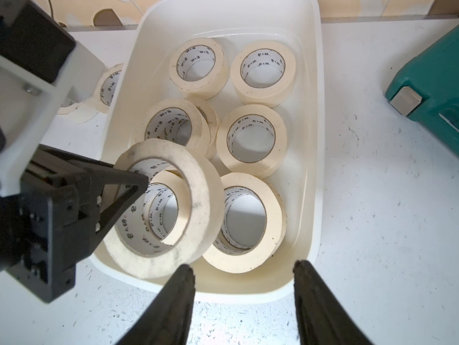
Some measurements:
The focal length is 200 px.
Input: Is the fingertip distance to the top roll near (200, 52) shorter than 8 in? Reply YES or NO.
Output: NO
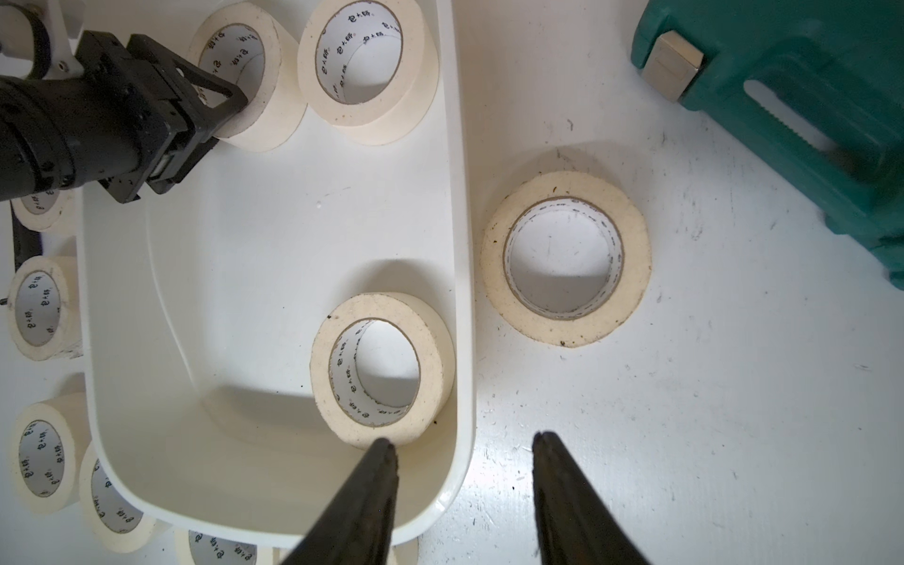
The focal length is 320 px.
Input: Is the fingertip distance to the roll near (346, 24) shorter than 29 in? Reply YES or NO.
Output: YES
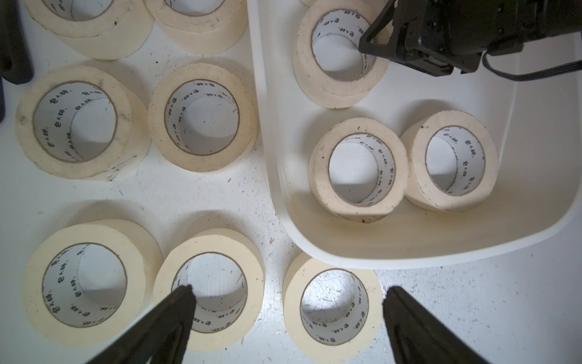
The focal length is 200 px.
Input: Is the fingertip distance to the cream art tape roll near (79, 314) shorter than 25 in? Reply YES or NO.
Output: YES
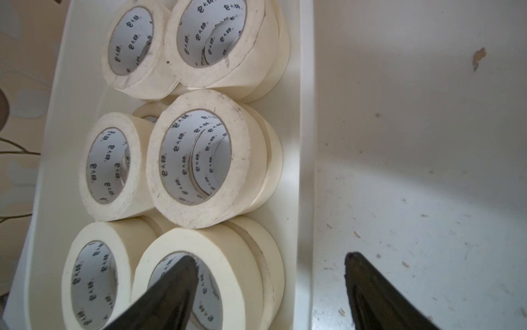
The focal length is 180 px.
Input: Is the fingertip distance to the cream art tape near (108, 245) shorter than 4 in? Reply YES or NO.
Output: NO
